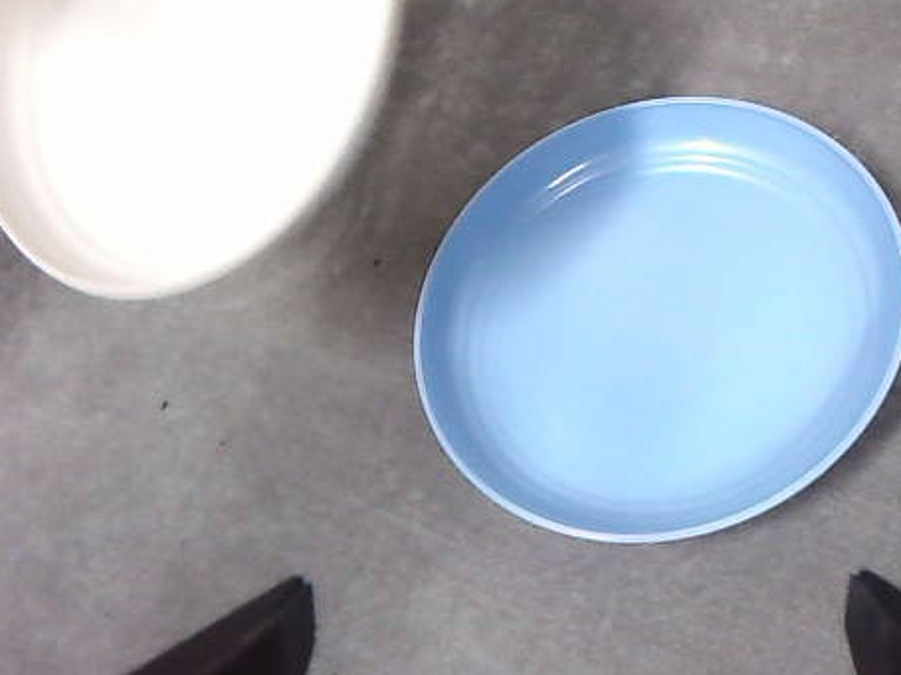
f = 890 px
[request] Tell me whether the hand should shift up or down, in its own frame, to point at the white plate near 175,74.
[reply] Move up.
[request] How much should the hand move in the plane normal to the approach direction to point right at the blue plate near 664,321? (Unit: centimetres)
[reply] Move 3.5 centimetres right and 3.6 centimetres down.
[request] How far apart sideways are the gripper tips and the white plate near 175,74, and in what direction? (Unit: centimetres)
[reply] I'd say 15.7 centimetres left.
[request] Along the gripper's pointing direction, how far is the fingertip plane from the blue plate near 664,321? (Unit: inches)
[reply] About 9.9 inches along the axis.
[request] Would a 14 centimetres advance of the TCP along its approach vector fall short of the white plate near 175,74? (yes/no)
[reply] yes
